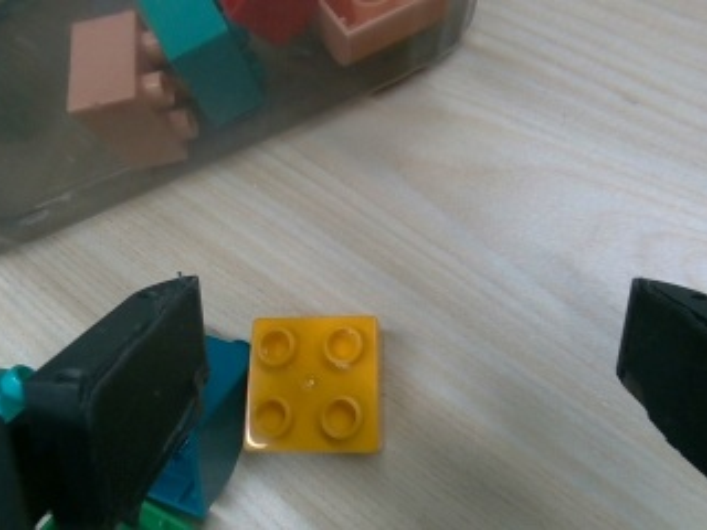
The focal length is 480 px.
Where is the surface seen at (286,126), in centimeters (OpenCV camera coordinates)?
(-2.2, -4.6, 15.9)

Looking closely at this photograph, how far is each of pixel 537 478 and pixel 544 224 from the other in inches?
2.72

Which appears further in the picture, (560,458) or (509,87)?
(509,87)

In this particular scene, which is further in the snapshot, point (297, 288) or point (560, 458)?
point (297, 288)

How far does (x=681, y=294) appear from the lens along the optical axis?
0.261 feet

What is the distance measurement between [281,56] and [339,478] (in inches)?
4.44

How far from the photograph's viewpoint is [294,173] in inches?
6.14

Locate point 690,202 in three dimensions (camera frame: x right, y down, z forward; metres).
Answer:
(0.097, -0.018, 0.134)

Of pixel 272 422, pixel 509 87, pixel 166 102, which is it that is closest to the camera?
pixel 272 422

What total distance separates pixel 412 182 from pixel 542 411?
7.5cm

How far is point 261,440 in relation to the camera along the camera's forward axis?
4.35 inches

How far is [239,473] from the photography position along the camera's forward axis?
12.8 cm

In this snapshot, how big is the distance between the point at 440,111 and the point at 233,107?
66 mm

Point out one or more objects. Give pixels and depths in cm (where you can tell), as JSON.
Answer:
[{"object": "clear bin", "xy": [1, 208]}, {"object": "blue brick", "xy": [222, 425], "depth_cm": 11.3}, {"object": "yellow four-stud brick", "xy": [314, 385], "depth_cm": 11.3}]

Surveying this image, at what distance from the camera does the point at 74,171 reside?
0.538ft

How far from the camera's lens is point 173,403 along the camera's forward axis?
7.9cm

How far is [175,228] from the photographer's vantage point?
0.510 feet

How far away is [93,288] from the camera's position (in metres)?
0.15
